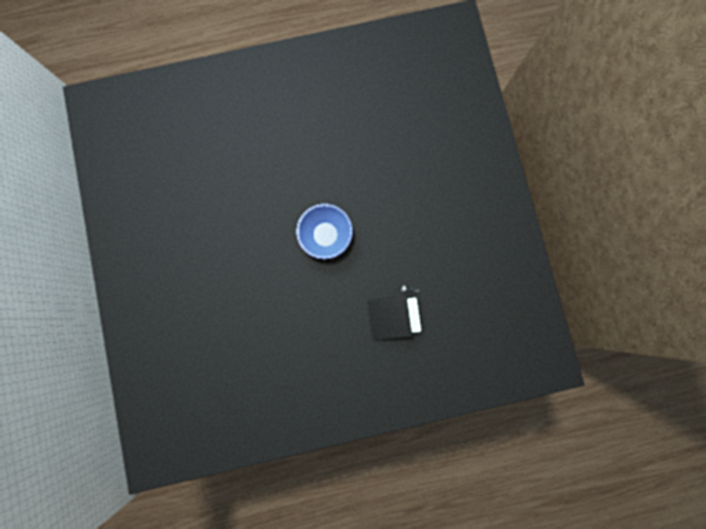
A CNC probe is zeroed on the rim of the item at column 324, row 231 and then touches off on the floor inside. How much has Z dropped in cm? 3
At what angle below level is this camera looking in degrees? 83
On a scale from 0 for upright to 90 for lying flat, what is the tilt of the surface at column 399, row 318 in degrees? 72
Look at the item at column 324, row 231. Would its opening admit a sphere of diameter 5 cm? Yep
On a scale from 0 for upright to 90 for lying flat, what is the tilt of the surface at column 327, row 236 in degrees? 88
